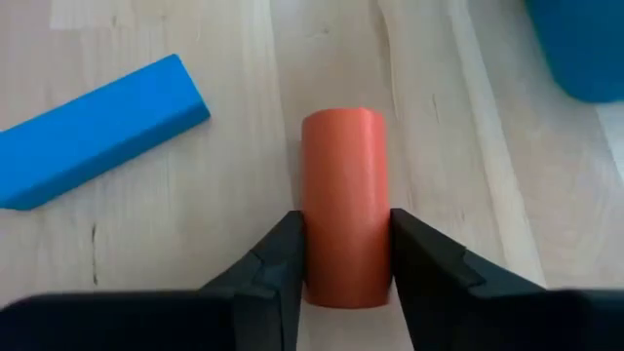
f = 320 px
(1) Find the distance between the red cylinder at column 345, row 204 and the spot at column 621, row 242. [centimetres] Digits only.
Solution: 12.8
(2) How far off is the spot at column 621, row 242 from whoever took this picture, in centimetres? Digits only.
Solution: 13.2
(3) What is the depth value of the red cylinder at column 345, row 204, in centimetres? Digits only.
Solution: 9.5
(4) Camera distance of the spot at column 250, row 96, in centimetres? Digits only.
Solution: 13.6
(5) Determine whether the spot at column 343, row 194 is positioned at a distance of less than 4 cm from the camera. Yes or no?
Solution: no
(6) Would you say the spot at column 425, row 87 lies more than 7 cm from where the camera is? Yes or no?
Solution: yes
